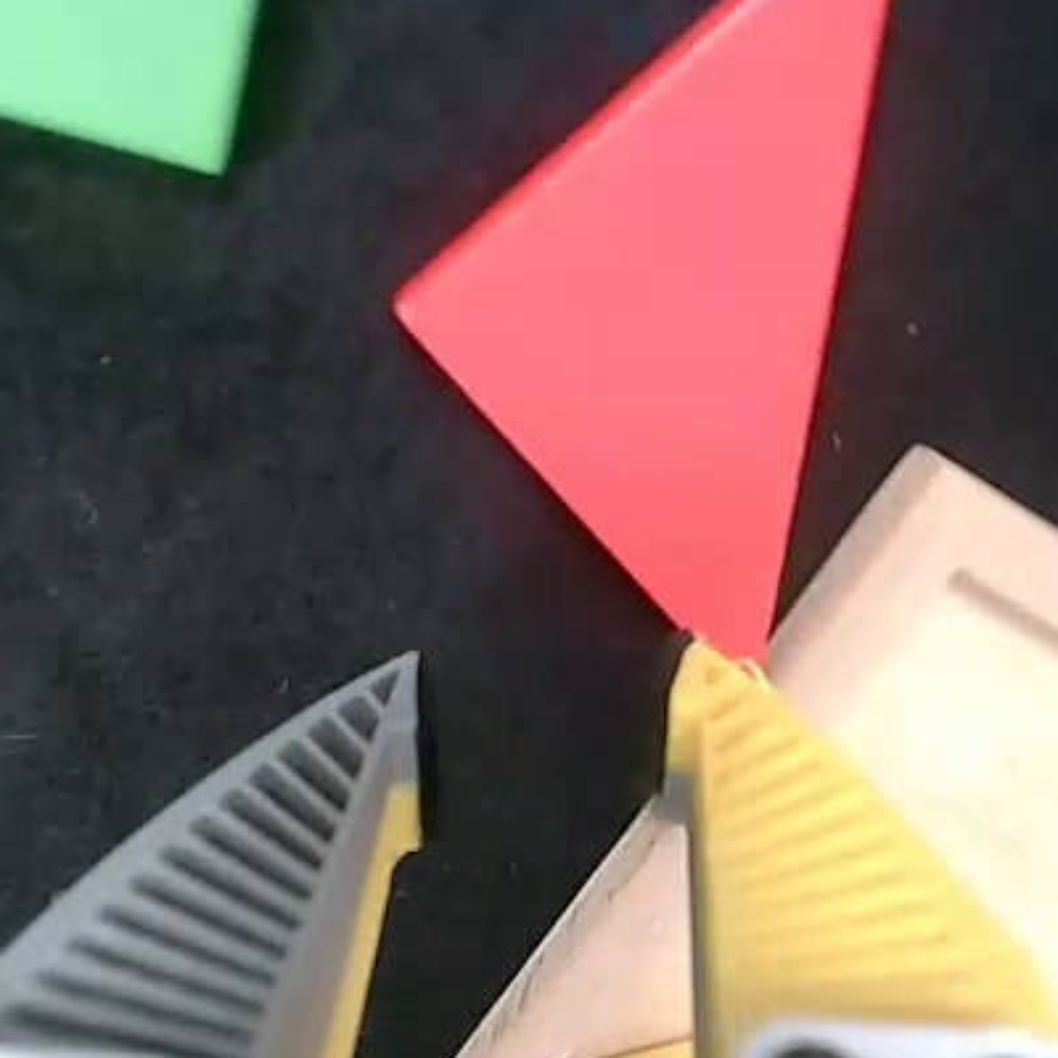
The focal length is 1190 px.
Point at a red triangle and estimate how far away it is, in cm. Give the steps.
Position in the image: (699, 339)
Edges: (490, 208), (836, 275)
Span in the image = √((836 − 490)² + (275 − 208)²) = 352 px
True span ≈ 4.4 cm
Depth = focal length × true span ÷ span in the image = 1190 × 4.4 ÷ 352 = 14.9 cm
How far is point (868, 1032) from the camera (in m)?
0.077
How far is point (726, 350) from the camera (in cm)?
15.0
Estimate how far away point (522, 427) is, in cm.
15.0
